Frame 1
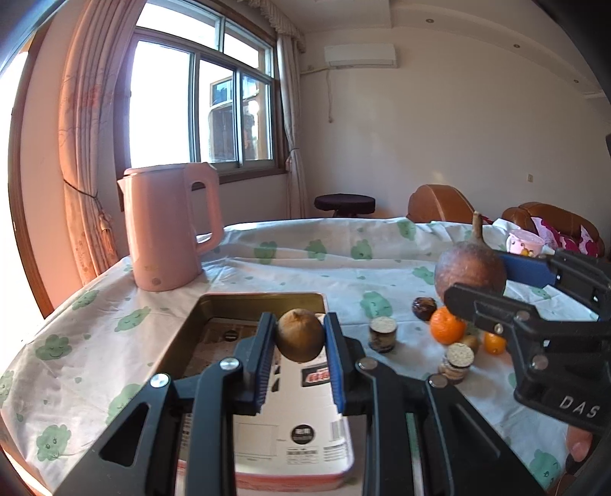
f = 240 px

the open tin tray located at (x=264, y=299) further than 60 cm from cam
nope
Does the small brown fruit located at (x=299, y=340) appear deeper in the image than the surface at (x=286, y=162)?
nope
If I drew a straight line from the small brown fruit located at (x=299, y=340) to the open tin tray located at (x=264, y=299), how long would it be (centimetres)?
My estimate is 17 cm.
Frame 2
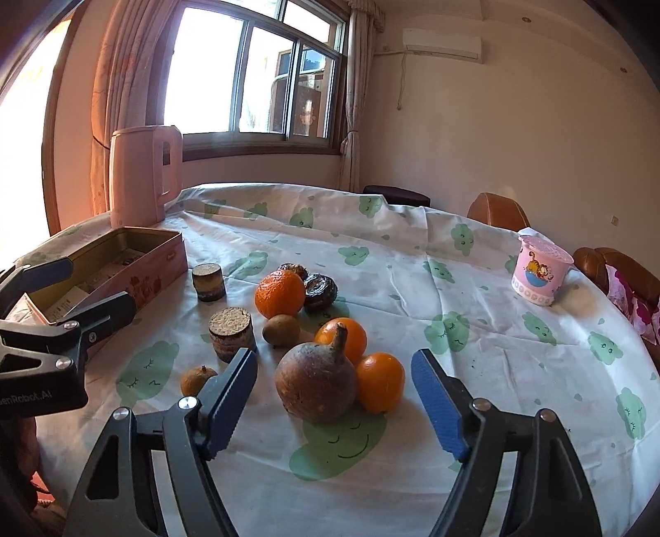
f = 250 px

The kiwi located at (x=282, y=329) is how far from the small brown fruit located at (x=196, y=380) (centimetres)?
I get 7 cm.
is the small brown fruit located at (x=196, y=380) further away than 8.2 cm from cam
yep
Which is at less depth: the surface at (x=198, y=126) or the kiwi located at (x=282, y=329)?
The kiwi located at (x=282, y=329) sits closer.
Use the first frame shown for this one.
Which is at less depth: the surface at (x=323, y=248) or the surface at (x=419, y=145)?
the surface at (x=323, y=248)
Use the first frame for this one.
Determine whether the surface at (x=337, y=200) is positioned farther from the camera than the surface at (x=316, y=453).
yep
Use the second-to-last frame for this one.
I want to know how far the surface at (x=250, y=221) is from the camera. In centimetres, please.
Roughly 188 cm from the viewpoint.
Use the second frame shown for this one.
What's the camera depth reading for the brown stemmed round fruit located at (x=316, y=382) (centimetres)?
It's 12 cm away.
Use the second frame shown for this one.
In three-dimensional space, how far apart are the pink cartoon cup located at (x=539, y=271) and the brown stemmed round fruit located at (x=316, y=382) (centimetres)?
About 35 cm.
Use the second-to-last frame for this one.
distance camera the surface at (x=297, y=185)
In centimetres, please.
It's about 234 cm away.
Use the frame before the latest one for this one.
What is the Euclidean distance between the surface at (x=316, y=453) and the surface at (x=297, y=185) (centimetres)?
I get 239 cm.
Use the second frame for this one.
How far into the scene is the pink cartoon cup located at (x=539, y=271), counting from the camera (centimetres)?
Somewhere near 28 cm.
